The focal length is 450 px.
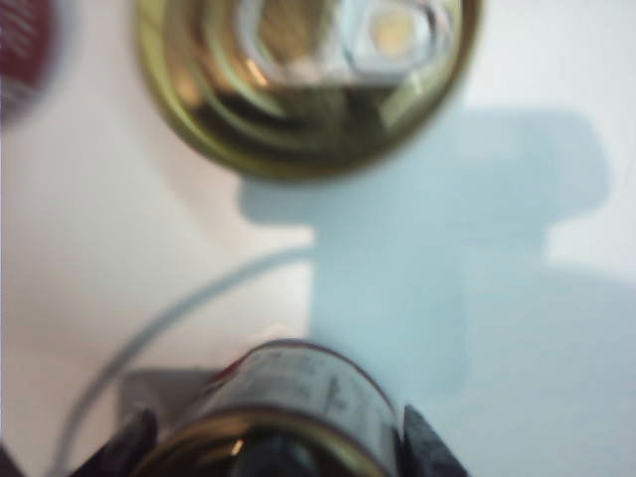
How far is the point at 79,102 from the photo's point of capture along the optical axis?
0.111 meters

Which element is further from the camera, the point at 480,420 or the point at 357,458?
the point at 480,420

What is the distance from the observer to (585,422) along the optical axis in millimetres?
108

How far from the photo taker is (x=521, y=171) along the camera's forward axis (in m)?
0.103

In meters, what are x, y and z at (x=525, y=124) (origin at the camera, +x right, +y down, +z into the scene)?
(0.045, -0.025, 0.102)

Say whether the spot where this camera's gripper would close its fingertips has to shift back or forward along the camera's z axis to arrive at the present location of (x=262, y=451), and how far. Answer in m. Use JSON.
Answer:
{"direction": "back", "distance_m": 0.024}

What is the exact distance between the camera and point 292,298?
0.111 m

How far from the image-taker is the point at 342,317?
111mm

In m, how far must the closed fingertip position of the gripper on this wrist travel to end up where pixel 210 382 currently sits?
0.029

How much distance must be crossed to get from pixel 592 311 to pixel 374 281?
0.165 ft

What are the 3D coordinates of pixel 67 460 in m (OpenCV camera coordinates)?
(-0.070, 0.061, 0.123)

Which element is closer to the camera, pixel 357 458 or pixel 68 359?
pixel 357 458

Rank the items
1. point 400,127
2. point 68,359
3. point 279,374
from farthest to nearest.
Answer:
point 68,359 > point 279,374 > point 400,127

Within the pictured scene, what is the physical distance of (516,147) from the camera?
0.336ft

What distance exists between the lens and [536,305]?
0.106m

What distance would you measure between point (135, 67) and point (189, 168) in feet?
0.089

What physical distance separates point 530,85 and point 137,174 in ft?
0.309

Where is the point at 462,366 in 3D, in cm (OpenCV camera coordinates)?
(3.3, 3.1, 10.9)

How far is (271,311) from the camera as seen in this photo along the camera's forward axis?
112 mm

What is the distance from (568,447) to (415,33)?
10.1cm

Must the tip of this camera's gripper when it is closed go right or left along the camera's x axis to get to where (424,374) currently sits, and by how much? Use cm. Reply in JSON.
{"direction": "right", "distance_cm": 3.4}

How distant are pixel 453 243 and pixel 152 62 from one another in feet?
0.240

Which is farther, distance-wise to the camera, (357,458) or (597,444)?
(597,444)

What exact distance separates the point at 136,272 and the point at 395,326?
0.216 feet

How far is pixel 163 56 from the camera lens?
0.238 feet

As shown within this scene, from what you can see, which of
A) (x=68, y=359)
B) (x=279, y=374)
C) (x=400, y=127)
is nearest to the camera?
(x=400, y=127)

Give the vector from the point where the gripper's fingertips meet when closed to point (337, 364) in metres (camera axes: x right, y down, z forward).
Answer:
(0.012, -0.007, 0.011)
